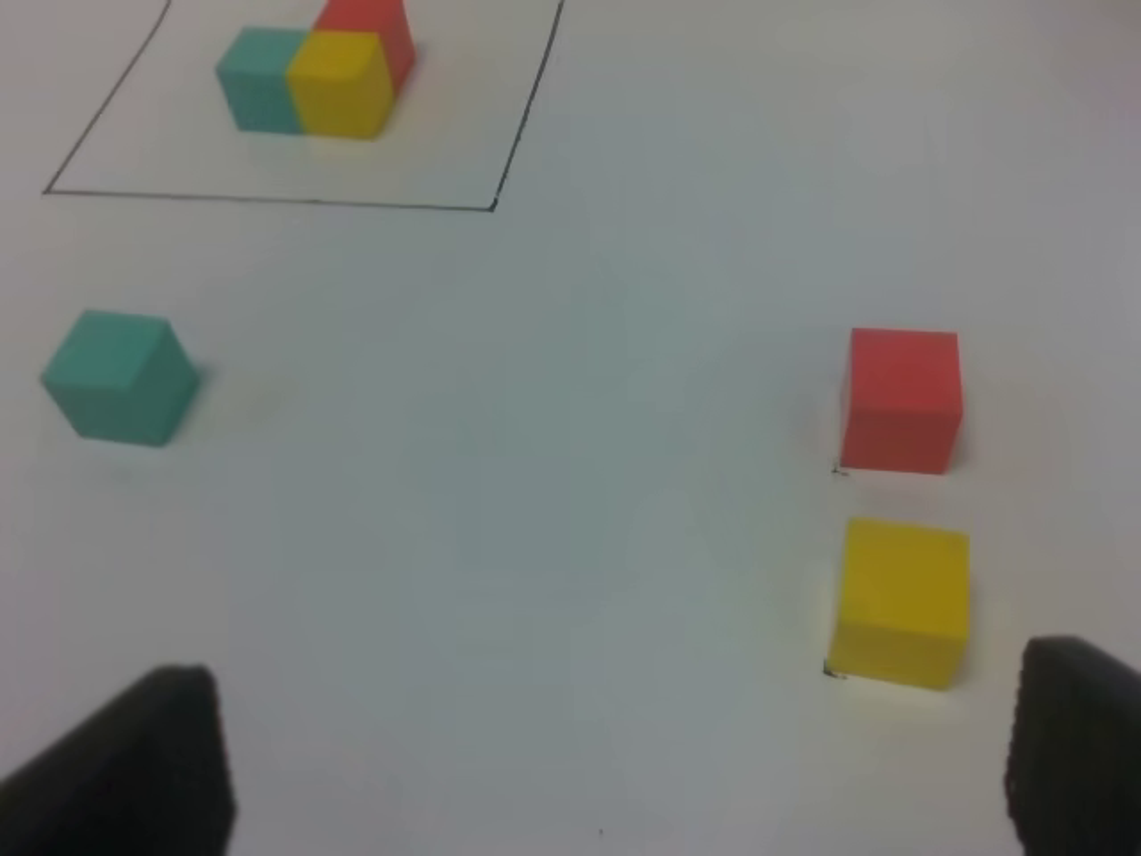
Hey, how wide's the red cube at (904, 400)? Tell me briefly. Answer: Roughly 4.1 centimetres.
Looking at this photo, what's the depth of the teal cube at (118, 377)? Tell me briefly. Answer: I'd say 44.5 centimetres.
